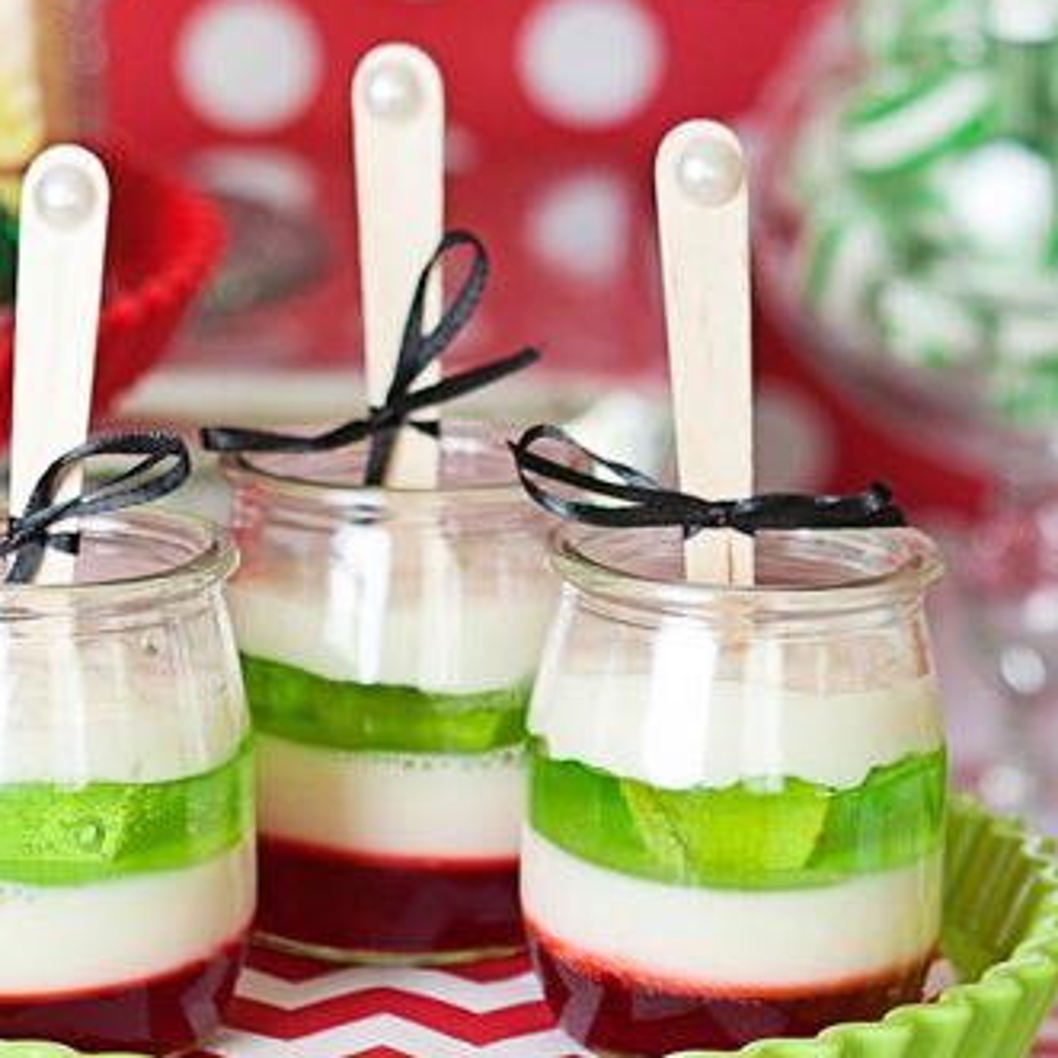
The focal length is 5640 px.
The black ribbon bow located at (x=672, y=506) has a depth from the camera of 0.848 m.
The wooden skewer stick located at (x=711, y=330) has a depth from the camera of 0.840 m.
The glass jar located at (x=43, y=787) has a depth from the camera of 0.838 m.
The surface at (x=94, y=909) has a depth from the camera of 0.844 m.
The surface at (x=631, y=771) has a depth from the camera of 0.842 m.
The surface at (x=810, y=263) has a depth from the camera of 1.299 m.
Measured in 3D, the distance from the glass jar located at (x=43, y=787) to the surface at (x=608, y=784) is 0.085 m.
